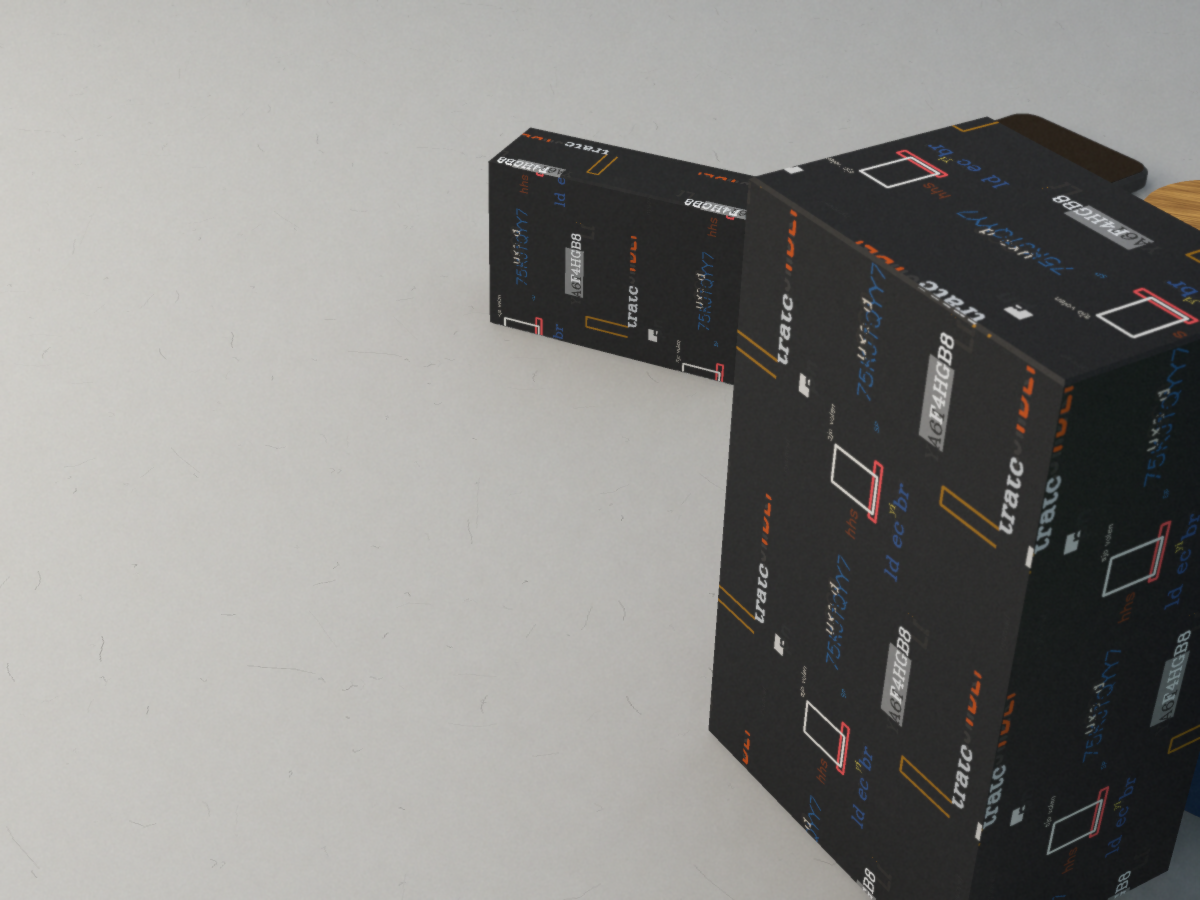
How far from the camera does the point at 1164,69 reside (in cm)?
87.4

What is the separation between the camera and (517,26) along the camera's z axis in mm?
900

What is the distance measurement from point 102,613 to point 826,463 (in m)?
0.224

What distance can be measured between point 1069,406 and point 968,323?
1.03 inches

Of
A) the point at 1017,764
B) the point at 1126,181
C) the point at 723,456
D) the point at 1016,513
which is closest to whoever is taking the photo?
the point at 1016,513

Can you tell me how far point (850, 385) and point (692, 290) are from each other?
0.762 ft

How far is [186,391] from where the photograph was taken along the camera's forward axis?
2.047 ft

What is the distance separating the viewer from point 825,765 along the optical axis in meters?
0.446

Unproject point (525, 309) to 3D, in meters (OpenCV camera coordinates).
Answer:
(-0.026, -0.048, 0.655)

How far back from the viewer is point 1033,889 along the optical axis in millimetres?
423

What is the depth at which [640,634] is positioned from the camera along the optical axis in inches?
20.66

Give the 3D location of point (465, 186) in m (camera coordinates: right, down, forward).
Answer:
(-0.053, -0.105, 0.756)

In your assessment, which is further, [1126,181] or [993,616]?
[1126,181]

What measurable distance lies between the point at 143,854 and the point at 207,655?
0.073 meters

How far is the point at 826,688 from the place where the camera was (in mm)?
436

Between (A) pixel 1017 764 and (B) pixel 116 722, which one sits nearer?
(A) pixel 1017 764

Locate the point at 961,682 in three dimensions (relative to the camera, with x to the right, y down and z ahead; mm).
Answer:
(74, 48, 390)

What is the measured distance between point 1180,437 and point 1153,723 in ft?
0.262

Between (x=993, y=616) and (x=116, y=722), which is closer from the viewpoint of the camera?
(x=993, y=616)

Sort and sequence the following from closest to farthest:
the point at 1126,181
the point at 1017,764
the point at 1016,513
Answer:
the point at 1016,513, the point at 1017,764, the point at 1126,181

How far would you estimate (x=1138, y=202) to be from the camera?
39.9 cm

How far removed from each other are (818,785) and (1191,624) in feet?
0.320

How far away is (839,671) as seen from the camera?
0.429 m
